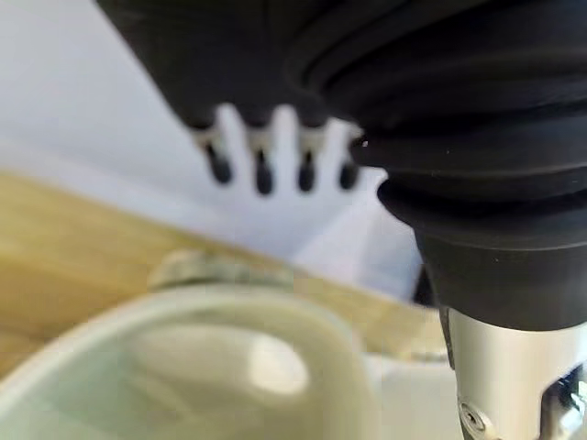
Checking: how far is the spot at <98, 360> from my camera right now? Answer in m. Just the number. 0.182
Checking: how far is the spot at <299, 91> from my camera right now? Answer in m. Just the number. 0.082
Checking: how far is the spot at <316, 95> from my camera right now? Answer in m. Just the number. 0.079
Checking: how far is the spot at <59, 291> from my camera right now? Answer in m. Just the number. 0.202
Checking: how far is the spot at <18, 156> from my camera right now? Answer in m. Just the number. 0.203
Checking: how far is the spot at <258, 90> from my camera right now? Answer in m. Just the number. 0.089
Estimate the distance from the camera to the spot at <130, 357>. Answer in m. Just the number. 0.196
